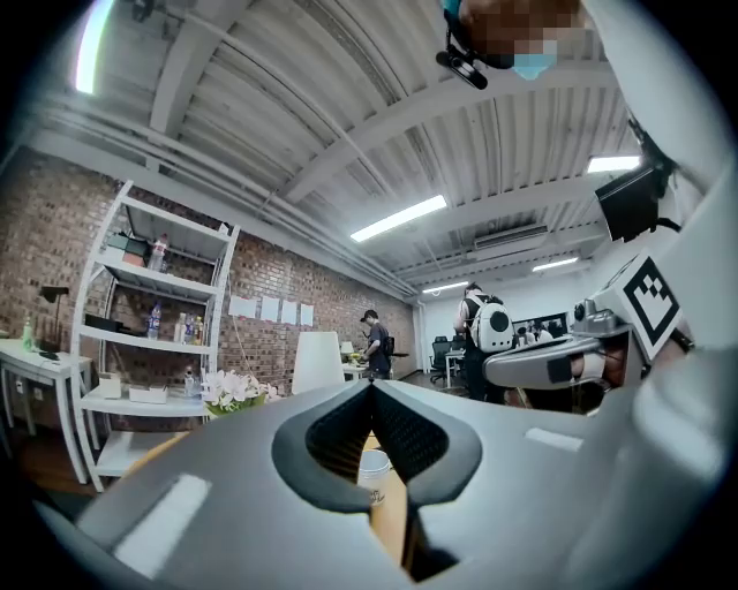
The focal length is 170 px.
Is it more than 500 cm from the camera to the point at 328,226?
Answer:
no
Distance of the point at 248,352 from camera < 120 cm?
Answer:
no
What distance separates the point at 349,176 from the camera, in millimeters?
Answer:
Depth: 1829 mm.
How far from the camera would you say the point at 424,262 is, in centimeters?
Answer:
Roughly 400.0 cm from the viewpoint.
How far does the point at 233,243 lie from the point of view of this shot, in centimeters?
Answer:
Somewhere near 112.3 cm.
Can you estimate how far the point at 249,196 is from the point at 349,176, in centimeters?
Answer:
The distance is about 115.7 cm.
